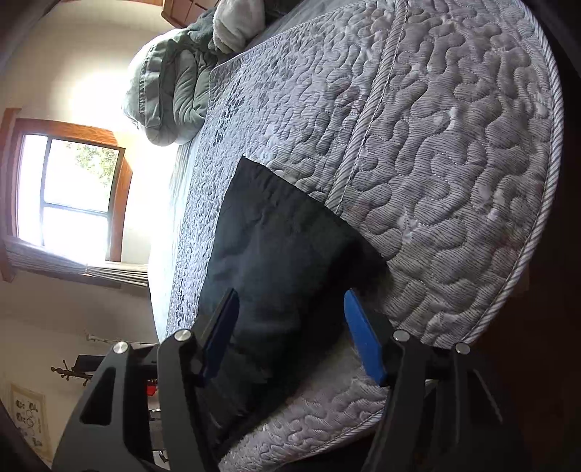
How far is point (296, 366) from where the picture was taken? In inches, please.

7.8 in

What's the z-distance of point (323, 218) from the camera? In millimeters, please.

169 mm

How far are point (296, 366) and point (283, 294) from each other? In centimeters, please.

8.8 cm

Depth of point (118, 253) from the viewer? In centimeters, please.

183.4 cm

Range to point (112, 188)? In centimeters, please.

163.0 cm

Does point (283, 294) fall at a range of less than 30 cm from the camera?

yes

